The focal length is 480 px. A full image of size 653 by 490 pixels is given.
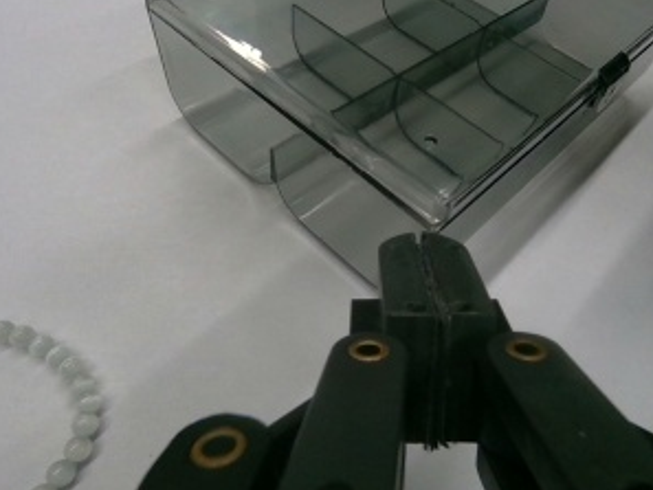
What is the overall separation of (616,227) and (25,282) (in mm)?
204

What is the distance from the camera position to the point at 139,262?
155 mm

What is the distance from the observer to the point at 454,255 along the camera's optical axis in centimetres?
9.1

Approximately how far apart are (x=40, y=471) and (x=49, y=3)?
0.684 feet

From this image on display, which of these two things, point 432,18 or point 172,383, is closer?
point 172,383

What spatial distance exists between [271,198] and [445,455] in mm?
102

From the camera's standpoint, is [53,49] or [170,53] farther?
[53,49]

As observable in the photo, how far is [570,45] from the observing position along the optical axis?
23.6 cm

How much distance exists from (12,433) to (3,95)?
0.440 ft

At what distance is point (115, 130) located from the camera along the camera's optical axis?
0.19 meters

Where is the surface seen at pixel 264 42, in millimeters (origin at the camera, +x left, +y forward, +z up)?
(25, 202, 85)

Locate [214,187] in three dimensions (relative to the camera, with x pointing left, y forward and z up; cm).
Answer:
(3.9, 17.5, 2.0)

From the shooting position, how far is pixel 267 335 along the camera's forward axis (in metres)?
0.14

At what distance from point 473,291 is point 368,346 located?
0.071ft

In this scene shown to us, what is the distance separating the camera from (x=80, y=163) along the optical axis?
17.7 centimetres

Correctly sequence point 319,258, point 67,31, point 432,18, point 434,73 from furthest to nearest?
point 432,18 → point 67,31 → point 434,73 → point 319,258

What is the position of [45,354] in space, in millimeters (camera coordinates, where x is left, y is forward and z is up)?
(75, 135, -30)

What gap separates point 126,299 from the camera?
14.8cm

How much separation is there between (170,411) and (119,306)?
0.04m

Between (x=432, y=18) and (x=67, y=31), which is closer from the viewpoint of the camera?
(x=67, y=31)

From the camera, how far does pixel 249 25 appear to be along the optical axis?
0.19 meters

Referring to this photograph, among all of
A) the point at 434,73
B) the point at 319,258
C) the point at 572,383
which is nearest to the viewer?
the point at 572,383

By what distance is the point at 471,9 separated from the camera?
259 mm
